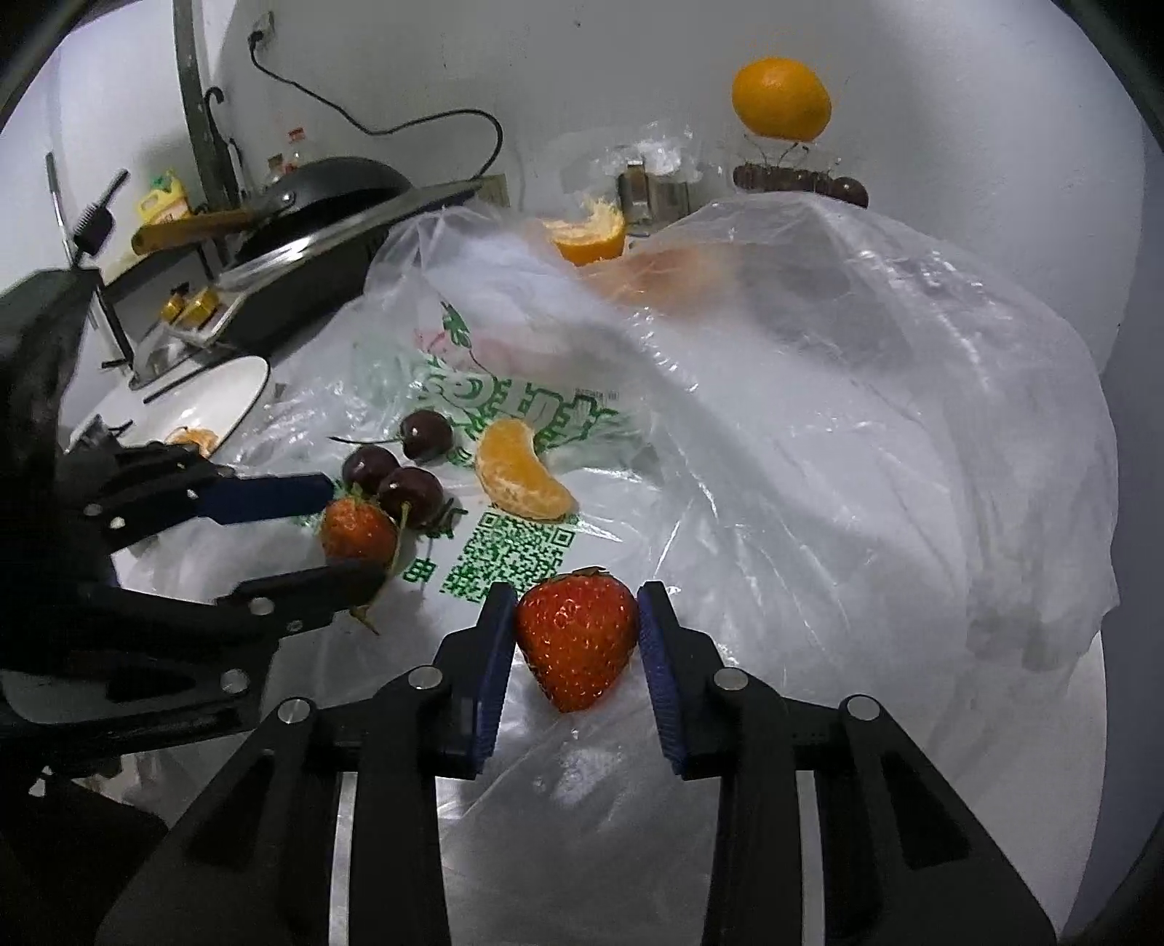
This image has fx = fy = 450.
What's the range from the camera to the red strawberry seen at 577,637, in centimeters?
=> 10.6 cm
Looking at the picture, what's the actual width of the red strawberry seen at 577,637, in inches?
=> 1.3 in
